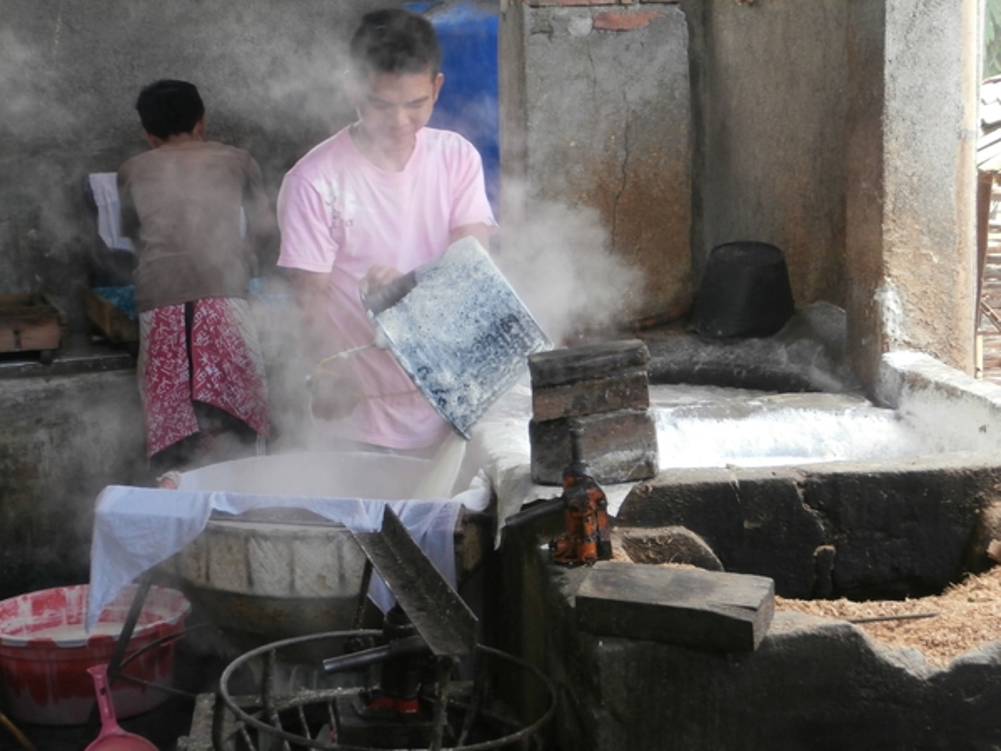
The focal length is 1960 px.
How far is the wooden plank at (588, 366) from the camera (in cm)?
348.0
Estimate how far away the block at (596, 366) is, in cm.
348.0
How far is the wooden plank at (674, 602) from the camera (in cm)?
312.0
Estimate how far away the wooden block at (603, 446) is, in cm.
348.0
